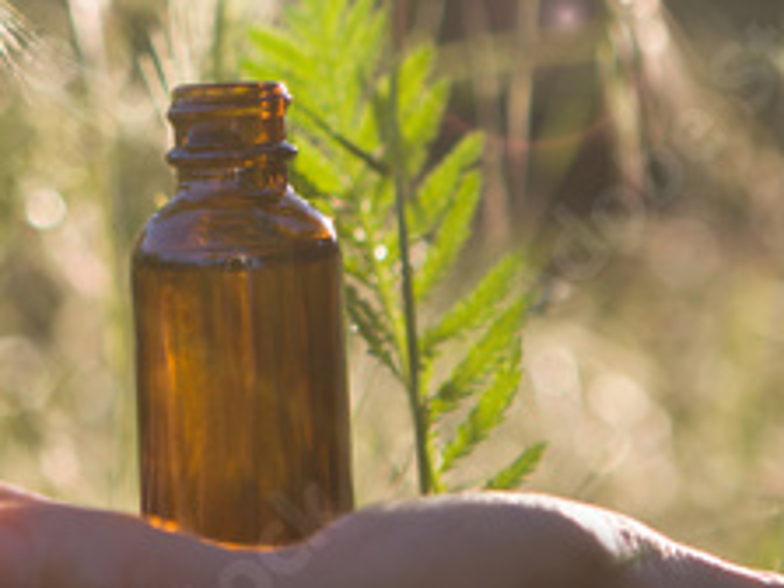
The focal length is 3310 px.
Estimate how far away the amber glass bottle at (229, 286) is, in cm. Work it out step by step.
Opposite edges: (229, 82), (249, 544)
Actual span ≈ 7.3 cm
Apparent span = √((249 - 229)² + (544 - 82)²) = 462 px
Distance from the camera = focal length × actual span / apparent span = 3310 × 7.3 / 462 = 52.3 cm
